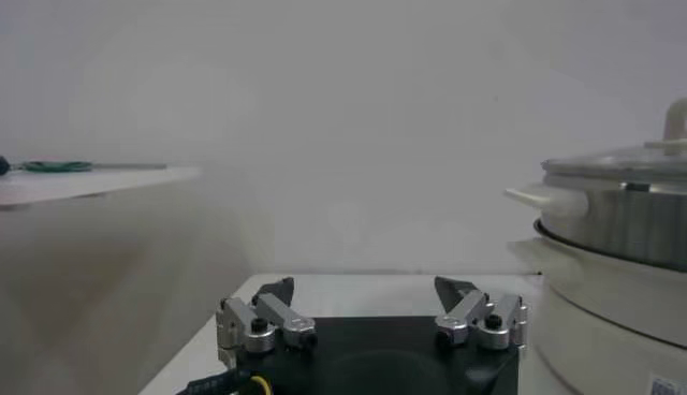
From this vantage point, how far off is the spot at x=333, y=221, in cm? 67.4
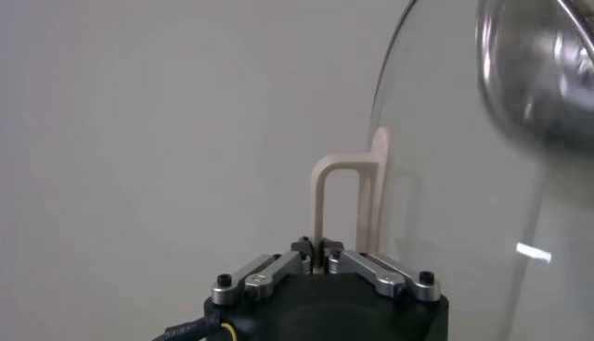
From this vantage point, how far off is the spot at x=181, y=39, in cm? 46.8
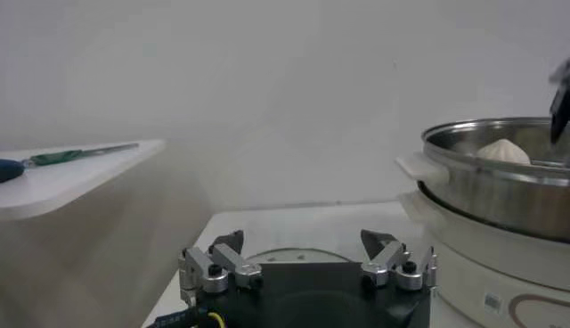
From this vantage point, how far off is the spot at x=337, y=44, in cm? 62.6
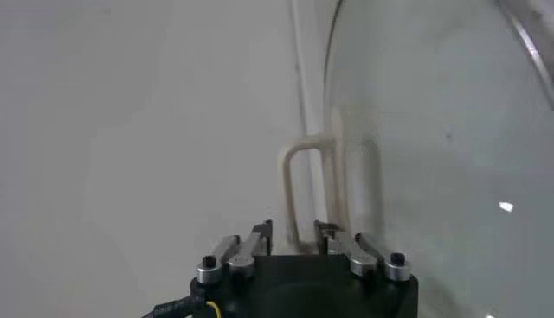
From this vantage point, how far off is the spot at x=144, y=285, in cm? 57.2
